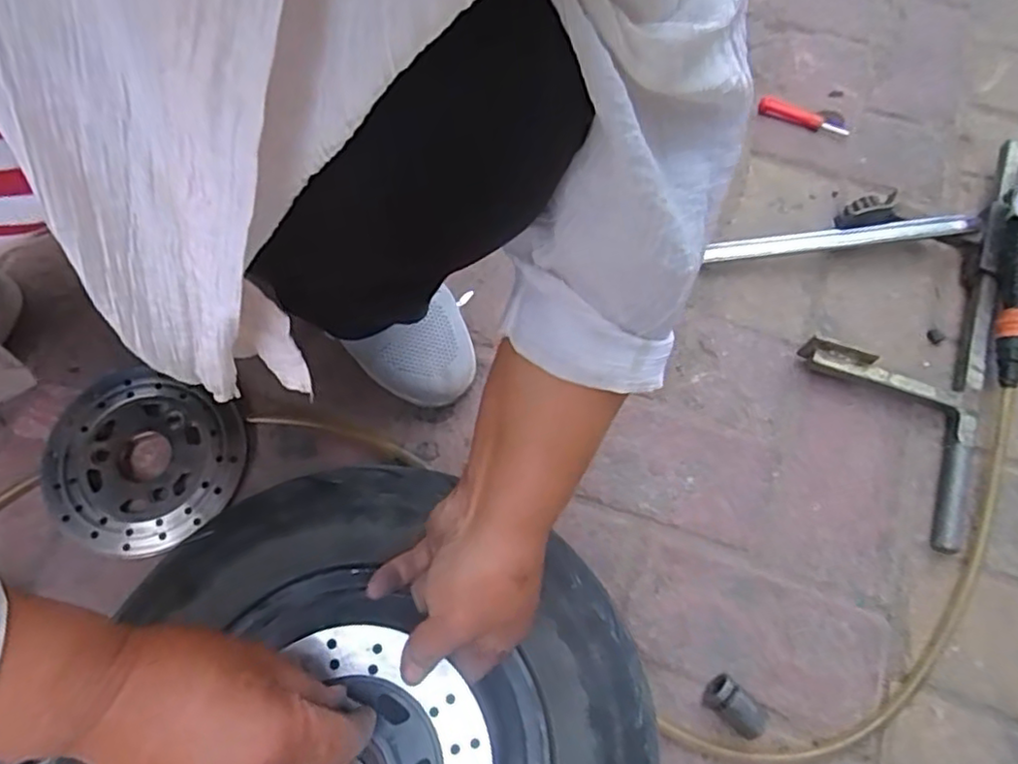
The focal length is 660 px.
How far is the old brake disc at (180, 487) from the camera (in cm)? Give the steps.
Edges: (40, 462), (246, 462)
Actual size ≈ 16.1 cm
Apparent size = 246 − 40 = 206 px
Distance from the camera = focal length × actual size / apparent size = 660 × 16.1 / 206 = 51.6 cm
